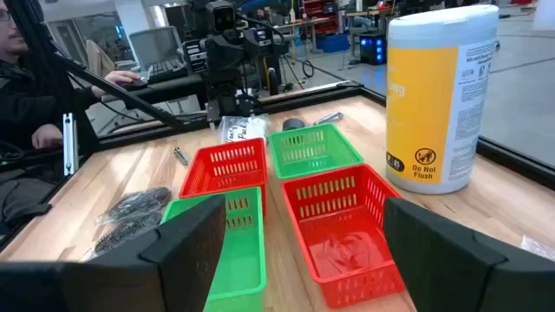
The TCP must translate sideways to align with the red basket located at [228, 167], by 0.097 m left.
The fingertips would draw even with the red basket located at [228, 167] after a forward move of 0.356 m.
